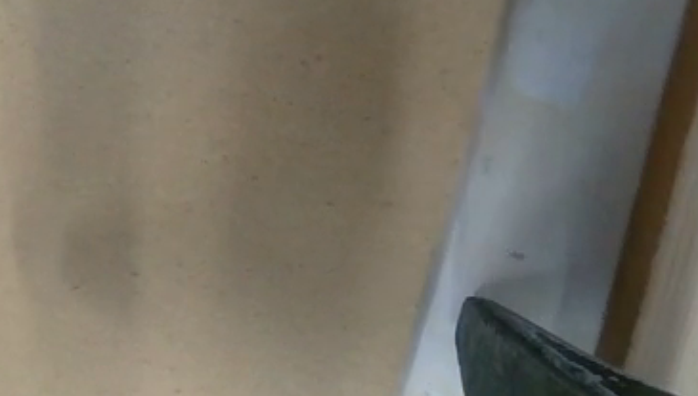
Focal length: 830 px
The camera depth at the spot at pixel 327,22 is 136 millimeters.
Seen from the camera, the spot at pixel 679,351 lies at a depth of 147 millimeters.
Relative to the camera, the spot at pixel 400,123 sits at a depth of 141 millimeters.
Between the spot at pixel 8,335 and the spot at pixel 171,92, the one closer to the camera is the spot at pixel 171,92.
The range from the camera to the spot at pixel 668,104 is 132 millimeters.
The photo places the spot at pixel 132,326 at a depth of 166 millimeters.
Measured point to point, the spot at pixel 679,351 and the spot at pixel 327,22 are 81 millimeters apart.
